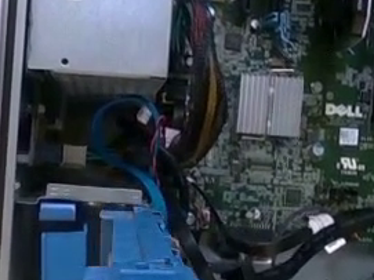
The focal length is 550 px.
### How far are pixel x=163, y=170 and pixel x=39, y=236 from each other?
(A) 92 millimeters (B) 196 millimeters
A

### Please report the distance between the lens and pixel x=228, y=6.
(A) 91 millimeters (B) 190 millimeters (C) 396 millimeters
C

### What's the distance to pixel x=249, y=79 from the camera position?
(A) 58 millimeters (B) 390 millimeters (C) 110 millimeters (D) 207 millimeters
B

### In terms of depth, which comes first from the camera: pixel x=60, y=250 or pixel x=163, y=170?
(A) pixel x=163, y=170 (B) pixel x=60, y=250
B

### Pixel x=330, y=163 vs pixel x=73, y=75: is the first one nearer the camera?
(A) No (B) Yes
A

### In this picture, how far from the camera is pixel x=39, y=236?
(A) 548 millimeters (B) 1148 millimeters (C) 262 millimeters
C

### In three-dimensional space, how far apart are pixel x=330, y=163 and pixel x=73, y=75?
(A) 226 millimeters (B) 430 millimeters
A

